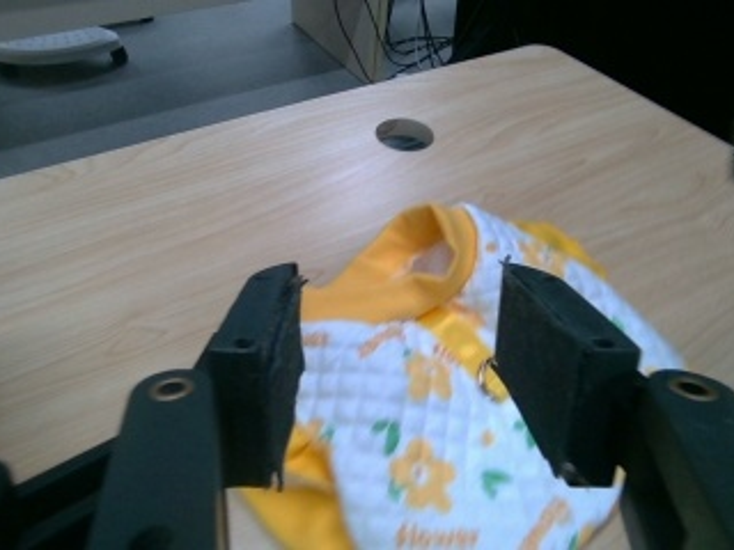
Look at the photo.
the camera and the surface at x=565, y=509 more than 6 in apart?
Yes.
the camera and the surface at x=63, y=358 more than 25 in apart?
No.
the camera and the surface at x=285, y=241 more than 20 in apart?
No.
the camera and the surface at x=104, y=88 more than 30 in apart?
Yes.
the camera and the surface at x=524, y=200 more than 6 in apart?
Yes.
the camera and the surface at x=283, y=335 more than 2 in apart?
Yes.
